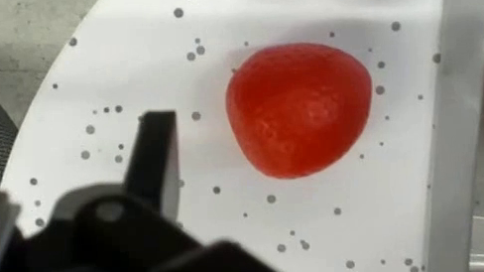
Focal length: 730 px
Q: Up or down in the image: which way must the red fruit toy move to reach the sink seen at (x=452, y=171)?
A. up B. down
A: B. down
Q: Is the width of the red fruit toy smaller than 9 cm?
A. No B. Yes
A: B. Yes
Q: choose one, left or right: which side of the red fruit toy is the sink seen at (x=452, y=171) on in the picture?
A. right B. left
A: A. right
